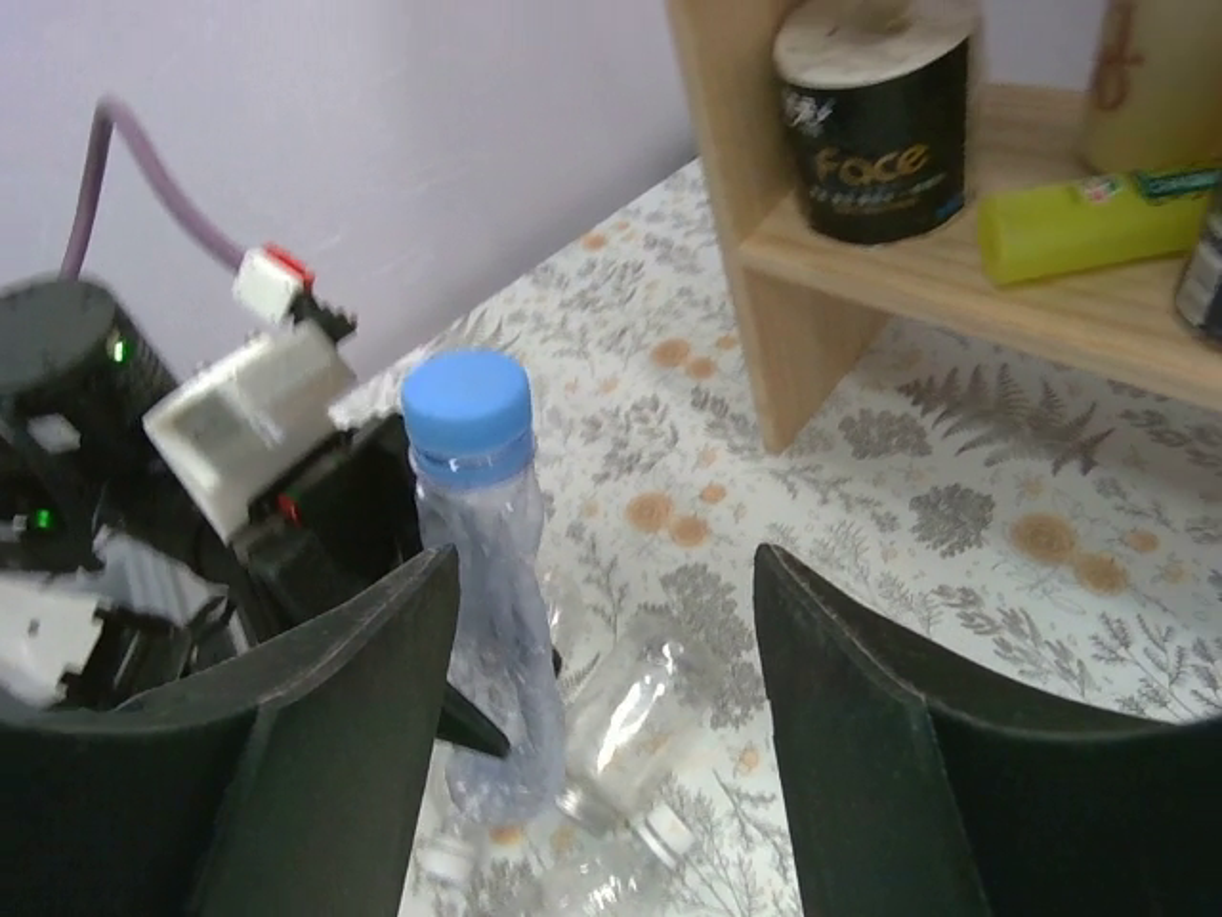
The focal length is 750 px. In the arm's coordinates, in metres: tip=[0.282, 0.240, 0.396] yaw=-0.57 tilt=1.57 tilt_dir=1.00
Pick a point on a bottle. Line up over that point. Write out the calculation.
Bottle: at (468, 415)
Where the gripper would land: (799, 907)
Error right in the picture ≈ -0.031 m
Error up in the picture ≈ 0.042 m
Picture right, in the arm's axes = (cos(yaw), sin(yaw)) = (cos(-0.57), sin(-0.57)) = (0.842, -0.540)
Picture up, in the arm's axes = (-sin(yaw), cos(yaw)) = (0.540, 0.842)
Move = error right × picture right + error up × picture up = -0.031 × (0.842, -0.540) + 0.042 × (0.540, 0.842) = (-0.003, 0.052) m
New position = tip + move = (0.282, 0.240) + (-0.003, 0.052) = (0.279, 0.292) m
Length of the move = √((-0.003)² + 0.052²) = 0.052 m
Lined up before moving (within 0.02 m)? 0.052 ≥ 0.02, so no
